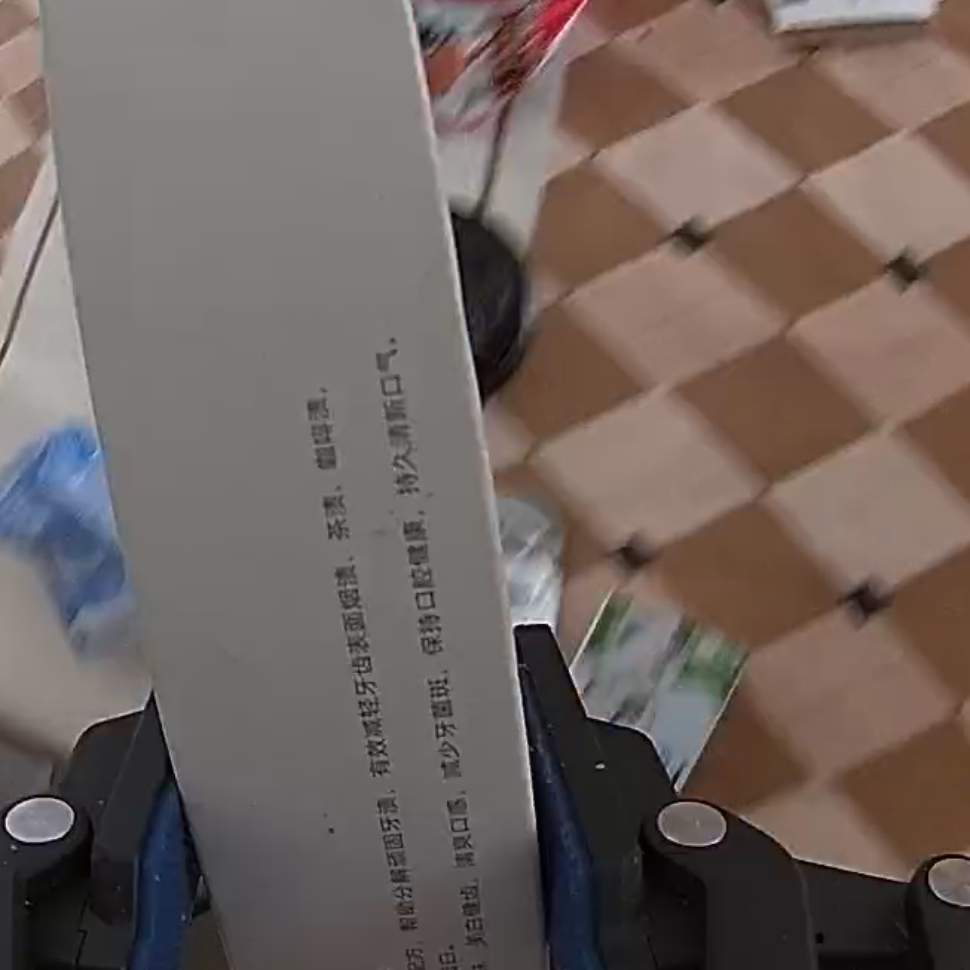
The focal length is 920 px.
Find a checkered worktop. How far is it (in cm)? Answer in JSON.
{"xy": [892, 297], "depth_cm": 29.0}
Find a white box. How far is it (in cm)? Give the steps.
Position in the image: (282, 327)
Edges: (120, 530), (488, 471)
Span in the image = sqrt((488 - 120)^2 + (530 - 471)^2) = 373 px
Physical span ≈ 3.4 cm
Distance from the camera = focal length * physical span / span in the image = 920 * 3.4 / 373 = 8.4 cm
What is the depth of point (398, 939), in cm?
8.6
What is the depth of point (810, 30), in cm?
32.6
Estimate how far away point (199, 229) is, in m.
0.08
